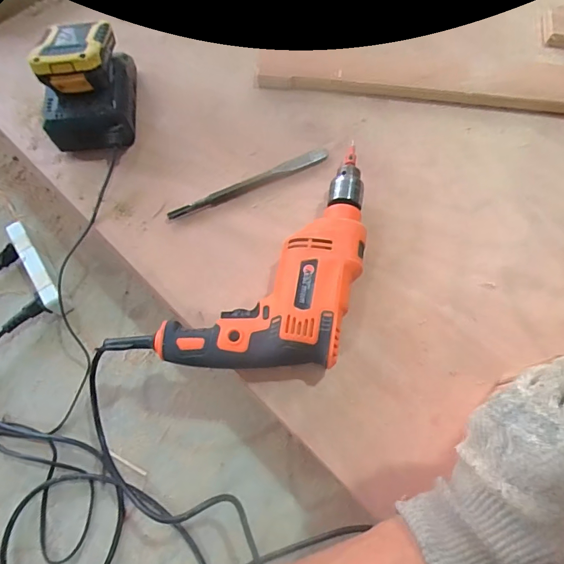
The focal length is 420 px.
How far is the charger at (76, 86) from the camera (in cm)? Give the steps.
Edges: (82, 22), (82, 151)
Physical size ≈ 15.9 cm
Size in pixels = 151 - 22 = 129 px
Depth = focal length * physical size / size in pixels = 420 * 15.9 / 129 = 51.8 cm
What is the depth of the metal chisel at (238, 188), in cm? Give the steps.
Edges: (167, 217), (328, 151)
Physical size ≈ 22.0 cm
Size in pixels = sqrt((328 - 167)^2 + (217 - 151)^2) = 174 px
Depth = focal length * physical size / size in pixels = 420 * 22.0 / 174 = 53.1 cm
